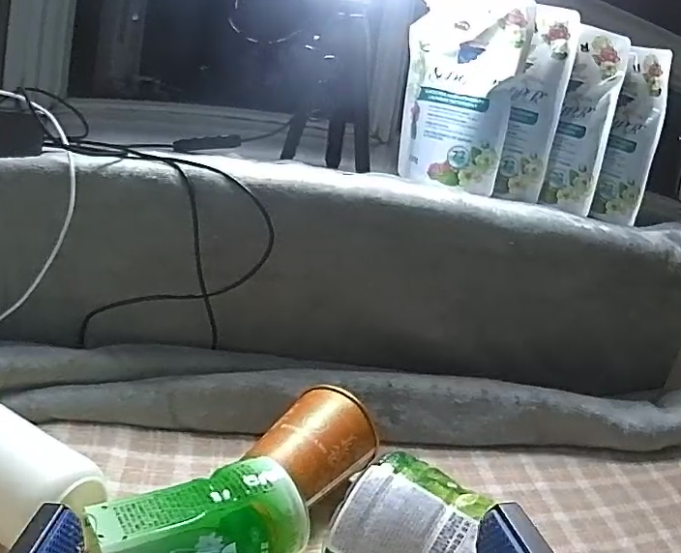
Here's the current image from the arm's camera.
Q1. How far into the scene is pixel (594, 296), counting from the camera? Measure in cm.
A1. about 52.8 cm

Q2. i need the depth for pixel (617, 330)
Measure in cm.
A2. about 54.6 cm

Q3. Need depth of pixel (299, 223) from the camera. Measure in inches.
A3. about 18.0 in

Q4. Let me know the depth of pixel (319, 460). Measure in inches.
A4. about 14.1 in

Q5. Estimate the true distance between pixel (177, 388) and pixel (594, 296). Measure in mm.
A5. about 382 mm

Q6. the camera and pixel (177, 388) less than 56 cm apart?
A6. yes

